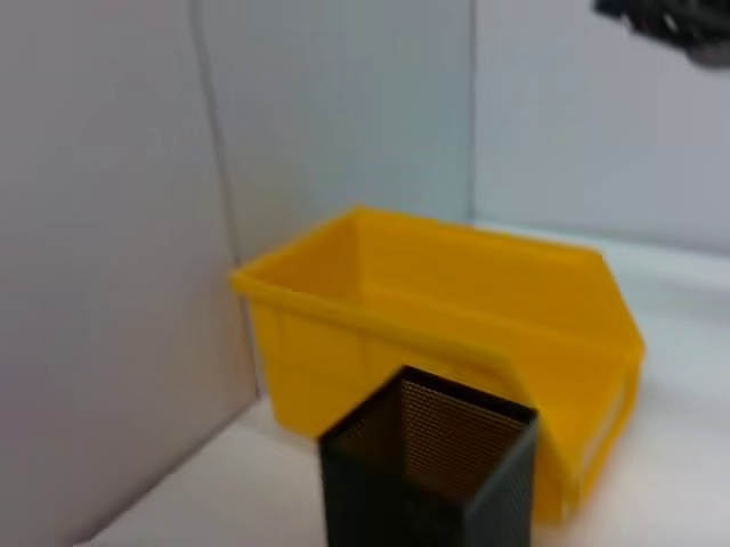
what is distance between the pen holder near (434,472) and the trash can near (456,325)
Answer:
about 16.1 centimeters
Find the depth of the pen holder near (434,472).
Answer:
about 35.0 centimeters
Find the depth of the trash can near (456,325).
Answer:
about 49.5 centimeters
